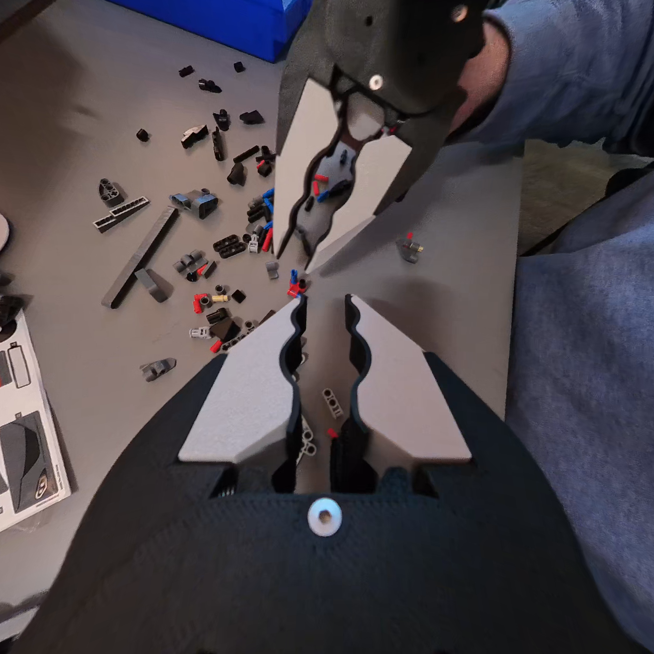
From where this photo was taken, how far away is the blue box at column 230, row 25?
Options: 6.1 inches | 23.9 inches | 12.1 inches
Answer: 12.1 inches
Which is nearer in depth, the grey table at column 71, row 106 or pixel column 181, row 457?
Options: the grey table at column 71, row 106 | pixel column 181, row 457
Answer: pixel column 181, row 457
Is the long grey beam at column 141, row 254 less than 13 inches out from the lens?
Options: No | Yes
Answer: Yes
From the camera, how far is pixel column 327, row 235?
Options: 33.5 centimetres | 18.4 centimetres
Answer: 18.4 centimetres
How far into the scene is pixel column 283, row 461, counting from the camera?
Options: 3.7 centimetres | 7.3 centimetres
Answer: 7.3 centimetres
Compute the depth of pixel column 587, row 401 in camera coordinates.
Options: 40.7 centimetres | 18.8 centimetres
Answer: 18.8 centimetres
